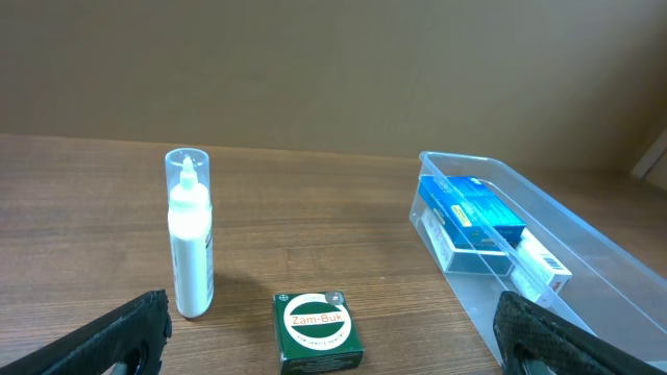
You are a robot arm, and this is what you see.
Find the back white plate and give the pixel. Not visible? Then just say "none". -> none
